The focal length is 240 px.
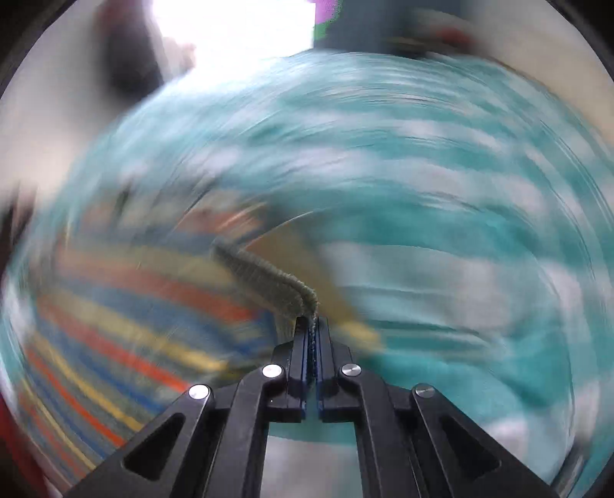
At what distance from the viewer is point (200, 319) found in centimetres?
18.0

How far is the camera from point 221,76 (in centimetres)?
72.9

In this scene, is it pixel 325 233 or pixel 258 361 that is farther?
pixel 325 233

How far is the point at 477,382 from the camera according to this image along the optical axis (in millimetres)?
139

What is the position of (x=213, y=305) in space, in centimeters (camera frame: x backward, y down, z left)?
(-18.7, 3.6, 8.2)

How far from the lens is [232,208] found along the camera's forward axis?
245mm

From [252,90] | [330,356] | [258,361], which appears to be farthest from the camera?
[252,90]

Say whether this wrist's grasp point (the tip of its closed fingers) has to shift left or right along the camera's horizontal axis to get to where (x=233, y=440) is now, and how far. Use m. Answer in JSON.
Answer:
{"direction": "left", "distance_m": 0.021}

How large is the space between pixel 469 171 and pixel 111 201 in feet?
1.92

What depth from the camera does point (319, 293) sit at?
0.638ft

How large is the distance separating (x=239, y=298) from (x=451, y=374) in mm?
186

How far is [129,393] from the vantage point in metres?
0.13

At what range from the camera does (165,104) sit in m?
0.60

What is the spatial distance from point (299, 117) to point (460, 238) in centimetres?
35.0

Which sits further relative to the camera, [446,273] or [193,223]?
[193,223]

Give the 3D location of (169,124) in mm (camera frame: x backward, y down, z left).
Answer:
(-444, -355, 359)

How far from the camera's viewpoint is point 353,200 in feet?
0.82

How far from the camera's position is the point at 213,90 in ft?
1.91

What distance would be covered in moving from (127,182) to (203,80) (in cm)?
82.2

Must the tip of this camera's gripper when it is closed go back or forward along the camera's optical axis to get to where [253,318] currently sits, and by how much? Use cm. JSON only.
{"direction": "forward", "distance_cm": 5.1}

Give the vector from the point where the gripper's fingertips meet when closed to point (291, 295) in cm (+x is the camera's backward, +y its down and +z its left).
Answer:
(-2.7, -1.5, 1.3)

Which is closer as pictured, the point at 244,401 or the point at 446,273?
the point at 244,401

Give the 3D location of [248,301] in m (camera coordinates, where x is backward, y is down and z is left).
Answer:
(-0.188, 0.031, 0.051)

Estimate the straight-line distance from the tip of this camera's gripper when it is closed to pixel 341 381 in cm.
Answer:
5.6

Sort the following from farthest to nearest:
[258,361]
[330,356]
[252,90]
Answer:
[252,90] → [258,361] → [330,356]

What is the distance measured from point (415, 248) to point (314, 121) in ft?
1.00

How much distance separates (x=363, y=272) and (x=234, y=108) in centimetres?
48.0
